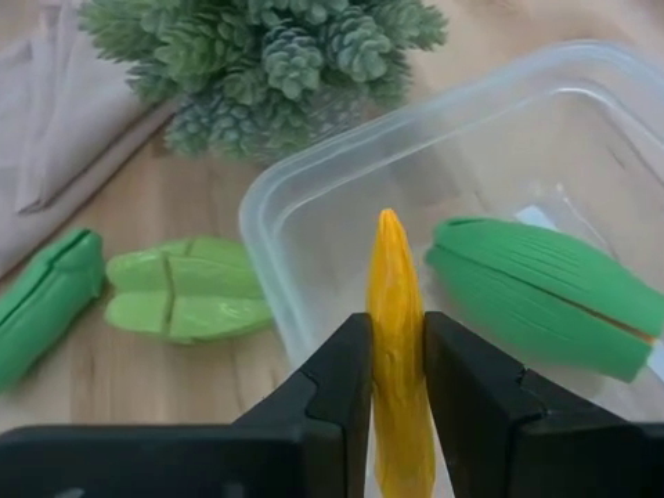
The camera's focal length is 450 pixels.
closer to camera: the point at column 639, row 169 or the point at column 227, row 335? point at column 227, row 335
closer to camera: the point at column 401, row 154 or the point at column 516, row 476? point at column 516, row 476
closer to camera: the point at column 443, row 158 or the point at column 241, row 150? point at column 241, row 150
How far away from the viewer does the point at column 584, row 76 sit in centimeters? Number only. 18.2
